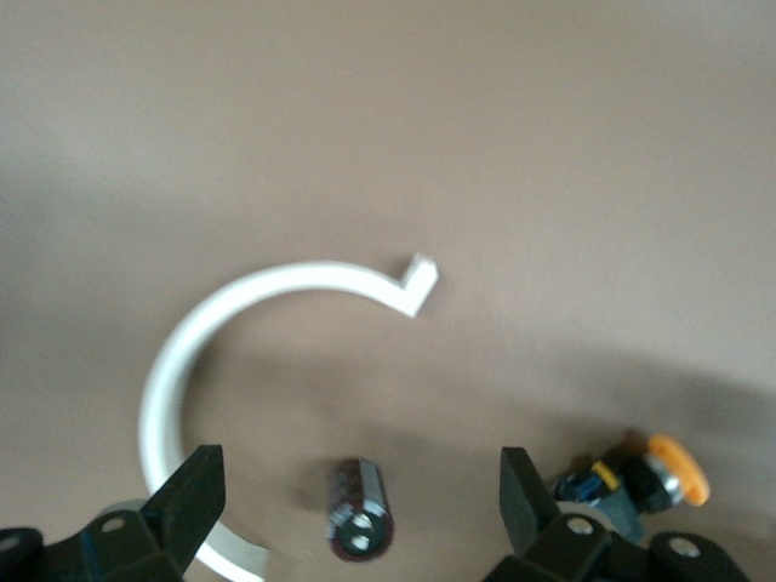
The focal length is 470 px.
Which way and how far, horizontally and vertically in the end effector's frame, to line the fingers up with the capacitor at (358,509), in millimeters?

left 4 mm; down 32 mm

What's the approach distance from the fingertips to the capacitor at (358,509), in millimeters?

approx. 34 mm

